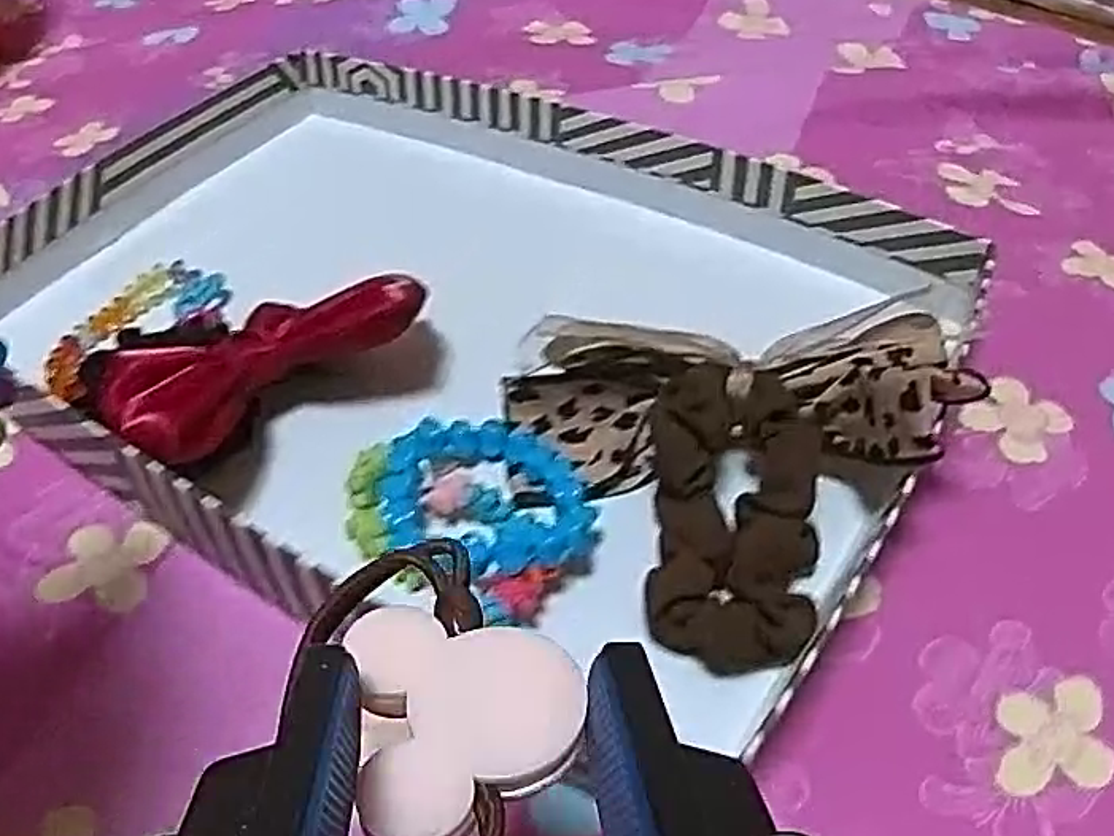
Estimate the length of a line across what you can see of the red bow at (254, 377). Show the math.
Actual size ≈ 9.8 cm
Endpoints: (100, 423), (403, 333)
Size in pixels = √((403 − 100)² + (423 − 333)²) = 316 px
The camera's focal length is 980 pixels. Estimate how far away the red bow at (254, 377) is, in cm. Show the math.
Distance from the camera = focal length × actual size ÷ size in pixels = 980 × 9.8 ÷ 316 = 30.4 cm
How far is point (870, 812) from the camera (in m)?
0.201
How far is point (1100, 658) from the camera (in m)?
0.220
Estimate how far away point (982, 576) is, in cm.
24.5
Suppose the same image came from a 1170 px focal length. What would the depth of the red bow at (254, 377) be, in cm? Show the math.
Distance from the camera = focal length × actual size ÷ size in pixels = 1170 × 9.8 ÷ 316 = 36.3 cm
